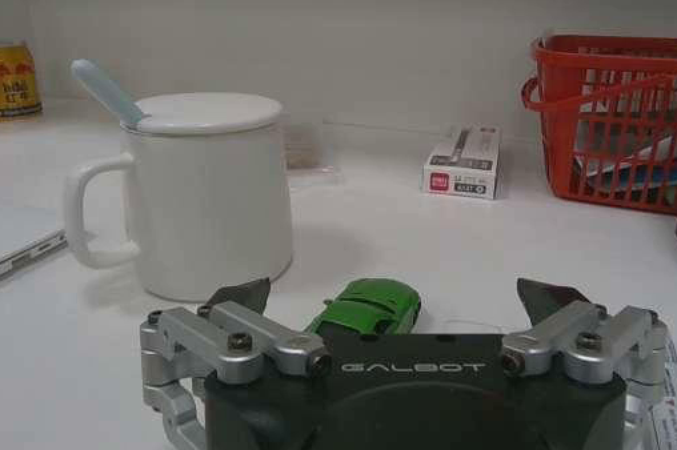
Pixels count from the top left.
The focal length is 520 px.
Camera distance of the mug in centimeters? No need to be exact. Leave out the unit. 25
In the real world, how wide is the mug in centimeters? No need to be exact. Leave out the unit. 11
